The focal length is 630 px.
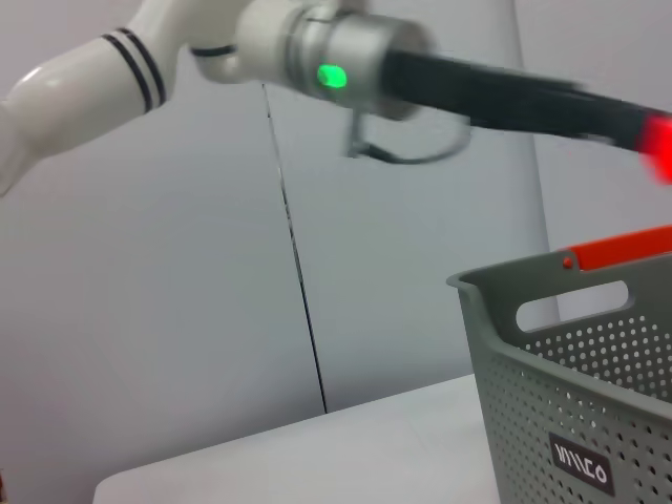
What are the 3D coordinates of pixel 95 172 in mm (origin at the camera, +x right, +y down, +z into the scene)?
(-310, -101, 803)

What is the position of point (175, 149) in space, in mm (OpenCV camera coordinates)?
(-214, -134, 821)

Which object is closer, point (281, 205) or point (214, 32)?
point (214, 32)

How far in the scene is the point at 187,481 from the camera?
69.5 centimetres

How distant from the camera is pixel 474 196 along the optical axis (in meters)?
0.907

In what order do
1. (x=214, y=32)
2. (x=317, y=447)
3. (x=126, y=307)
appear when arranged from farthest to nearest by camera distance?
1. (x=126, y=307)
2. (x=317, y=447)
3. (x=214, y=32)

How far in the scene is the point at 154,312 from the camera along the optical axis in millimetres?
833

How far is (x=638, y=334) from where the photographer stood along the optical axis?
1.875ft

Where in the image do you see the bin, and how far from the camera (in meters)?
[567,399], 0.368 meters

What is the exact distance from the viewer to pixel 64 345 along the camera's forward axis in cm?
80.9

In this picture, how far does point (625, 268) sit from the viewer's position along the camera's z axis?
567 mm

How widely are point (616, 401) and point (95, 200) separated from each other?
676 mm

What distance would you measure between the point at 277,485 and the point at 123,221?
1.275 ft

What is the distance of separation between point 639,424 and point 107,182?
68.5 centimetres

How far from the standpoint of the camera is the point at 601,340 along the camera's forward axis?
1.862 feet

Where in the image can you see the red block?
[659, 146]

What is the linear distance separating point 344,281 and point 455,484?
363mm

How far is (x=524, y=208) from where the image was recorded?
923mm

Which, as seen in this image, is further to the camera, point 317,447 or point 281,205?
point 281,205
